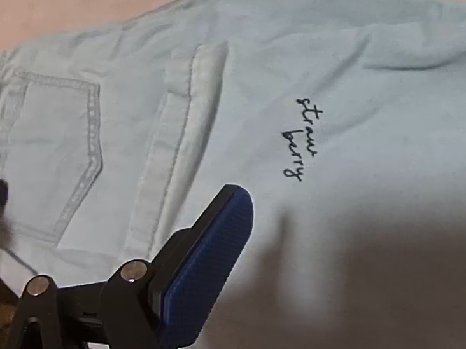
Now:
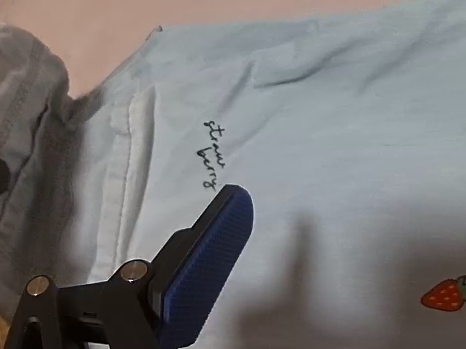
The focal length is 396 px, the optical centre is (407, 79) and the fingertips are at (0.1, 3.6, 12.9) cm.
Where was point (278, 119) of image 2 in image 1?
[390, 110]
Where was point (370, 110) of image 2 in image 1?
out of view
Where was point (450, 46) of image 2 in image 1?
out of view
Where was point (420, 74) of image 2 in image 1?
out of view
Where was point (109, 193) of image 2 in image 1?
[153, 166]
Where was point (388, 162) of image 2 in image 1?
out of view
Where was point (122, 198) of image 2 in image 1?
[169, 174]
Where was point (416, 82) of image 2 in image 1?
out of view
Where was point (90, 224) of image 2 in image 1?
[120, 199]
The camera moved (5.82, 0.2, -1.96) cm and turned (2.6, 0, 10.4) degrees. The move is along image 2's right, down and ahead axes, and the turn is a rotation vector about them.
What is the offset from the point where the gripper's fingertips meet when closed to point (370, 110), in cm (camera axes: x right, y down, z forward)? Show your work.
In image 1: out of view, so can't triangulate
Estimated depth ≈ 17.8 cm
Right of the camera = (x − centre x) × depth / focal length = (370 − 407) × 17.8 / 396 = -1.7 cm
Down from the camera = (y − centre y) × depth / focal length = (110 − 79) × 17.8 / 396 = 1.4 cm
From the fingertips = (right, down, depth) − fingertips = (-1.7, 1.4, 17.8) − (0.1, 3.6, 12.9) = (-1.8, -2.2, 4.9) cm
Between the fingers? no
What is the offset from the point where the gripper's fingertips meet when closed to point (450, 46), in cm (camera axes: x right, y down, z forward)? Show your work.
In image 1: out of view, so can't triangulate
Estimated depth ≈ 17.2 cm
Right of the camera = (x − centre x) × depth / focal length = (450 − 407) × 17.2 / 396 = 1.9 cm
Down from the camera = (y − centre y) × depth / focal length = (46 − 79) × 17.2 / 396 = -1.4 cm
From the fingertips = (right, down, depth) − fingertips = (1.9, -1.4, 17.2) − (0.1, 3.6, 12.9) = (1.8, -5.0, 4.3) cm
Between the fingers? no
